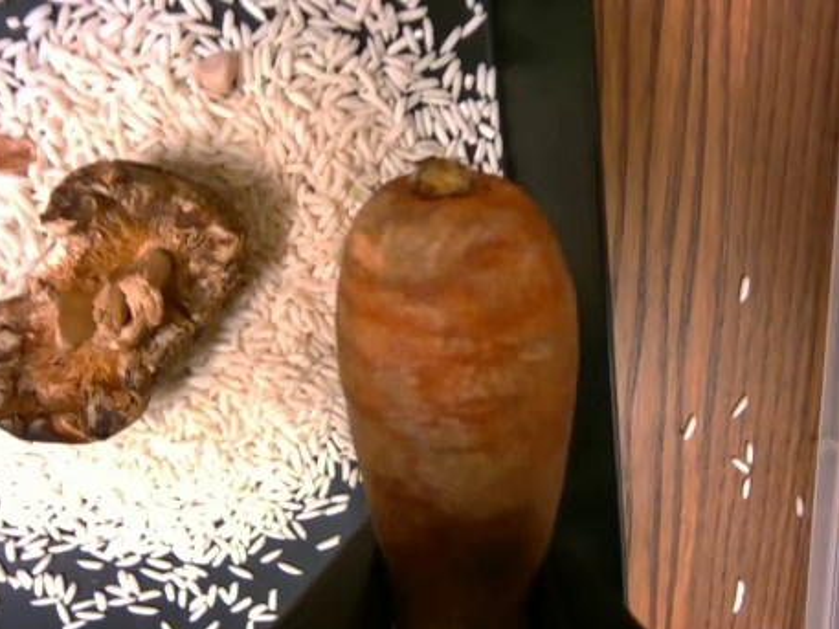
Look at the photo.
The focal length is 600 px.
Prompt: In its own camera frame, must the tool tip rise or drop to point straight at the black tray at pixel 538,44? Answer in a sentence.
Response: As shown by the wrist cam, the gripper reaches the black tray in aim by moving up.

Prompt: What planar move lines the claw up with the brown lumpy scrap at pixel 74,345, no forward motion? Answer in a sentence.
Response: Relative to where the gripper currently aims, the brown lumpy scrap at pixel 74,345 lies 0.080 m left and 0.015 m up.

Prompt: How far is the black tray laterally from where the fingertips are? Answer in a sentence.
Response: The off-center distance of the black tray from the gripper centerline is 0.018 m right.

